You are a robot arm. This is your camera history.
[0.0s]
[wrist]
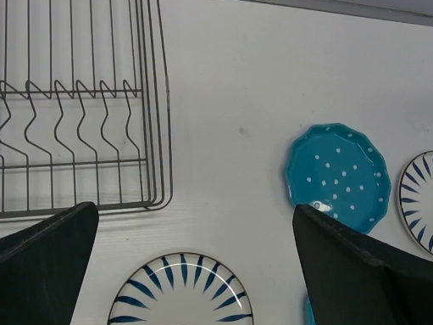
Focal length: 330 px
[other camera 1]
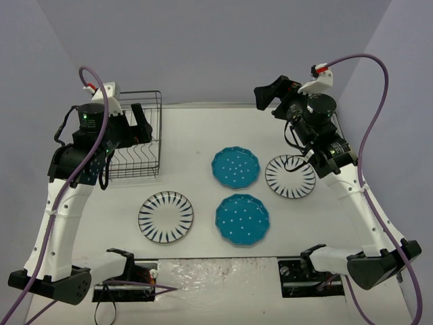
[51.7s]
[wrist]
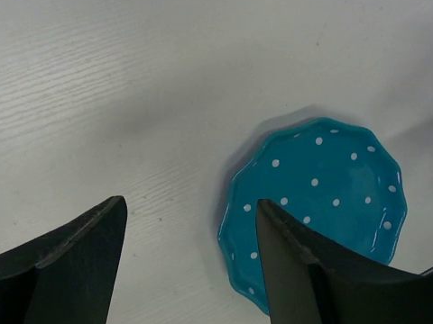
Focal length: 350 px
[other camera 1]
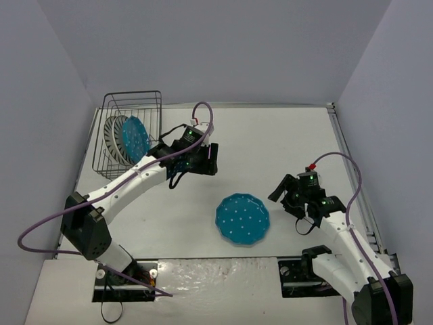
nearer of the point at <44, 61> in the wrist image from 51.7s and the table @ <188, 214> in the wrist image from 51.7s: the point at <44, 61> in the wrist image from 51.7s
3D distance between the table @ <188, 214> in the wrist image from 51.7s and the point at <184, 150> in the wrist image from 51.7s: 59 millimeters
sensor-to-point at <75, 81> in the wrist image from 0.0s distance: 499 millimeters
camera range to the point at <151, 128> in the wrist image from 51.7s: 297 millimeters
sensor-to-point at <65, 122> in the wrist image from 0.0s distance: 485 millimeters
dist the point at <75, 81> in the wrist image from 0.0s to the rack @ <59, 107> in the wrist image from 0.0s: 47 millimeters
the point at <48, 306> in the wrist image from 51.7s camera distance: 76 millimeters
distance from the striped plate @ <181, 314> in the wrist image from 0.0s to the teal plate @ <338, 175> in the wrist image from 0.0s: 337 millimeters
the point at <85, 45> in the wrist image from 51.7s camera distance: 270 millimeters
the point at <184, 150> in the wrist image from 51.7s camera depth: 308 millimeters
